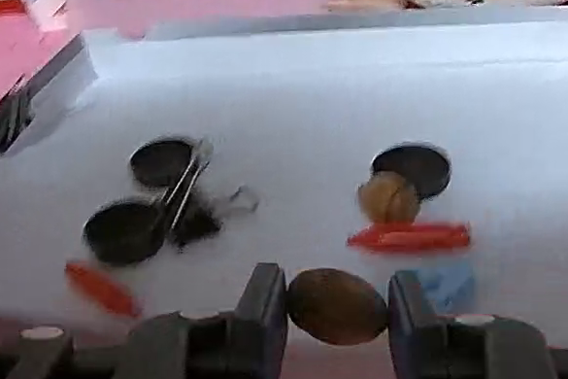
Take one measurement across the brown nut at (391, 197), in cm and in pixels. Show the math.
Real size ≈ 2.4 cm
Opposite edges: (357, 197), (418, 197)
Apparent size = 418 - 357 = 61 px
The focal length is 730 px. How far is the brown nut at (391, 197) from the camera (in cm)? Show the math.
Distance = focal length × real size / apparent size = 730 × 2.4 / 61 = 28.7 cm
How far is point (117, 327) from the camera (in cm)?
25.0
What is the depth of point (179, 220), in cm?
28.7
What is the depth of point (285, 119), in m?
0.36
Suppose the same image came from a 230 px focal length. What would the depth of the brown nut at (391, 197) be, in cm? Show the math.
Distance = focal length × real size / apparent size = 230 × 2.4 / 61 = 9.0 cm
